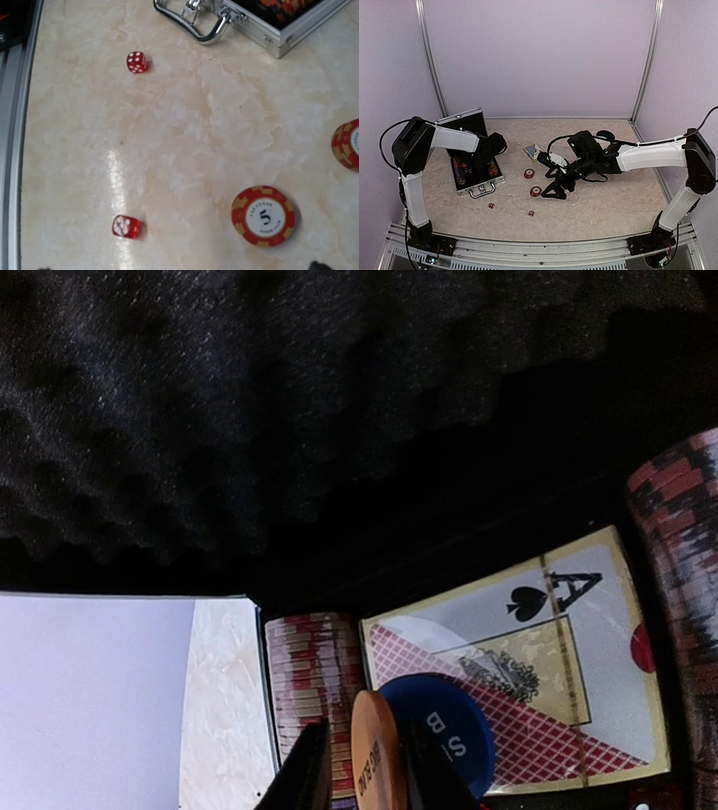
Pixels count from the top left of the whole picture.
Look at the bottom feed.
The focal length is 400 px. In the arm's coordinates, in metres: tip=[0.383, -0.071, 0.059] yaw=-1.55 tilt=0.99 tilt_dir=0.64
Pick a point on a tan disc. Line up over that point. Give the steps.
Tan disc: pixel (376, 743)
Going straight down, the gripper lands at: (368, 736)
Gap right in the picture ≈ 0.003 m
Gap up in the picture ≈ -0.001 m
Picture right, in the arm's axes = (cos(yaw), sin(yaw)) = (cos(-1.55), sin(-1.55)) = (0.021, -1.000)
Picture up, in the arm's axes = (-sin(yaw), cos(yaw)) = (1.000, 0.021)
Move = gap right * picture right + gap up * picture up = 0.003 * (0.021, -1.000) + (-0.001) * (1.000, 0.021) = (-0.001, -0.003) m
New position = tip + move = (0.383, -0.071) + (-0.001, -0.003) = (0.382, -0.074) m
Distance to move = sqrt((-0.001)^2 + (-0.003)^2) = 0.003 m
Lined up before the move (within 0.02 m)? 0.003 < 0.02, so yes
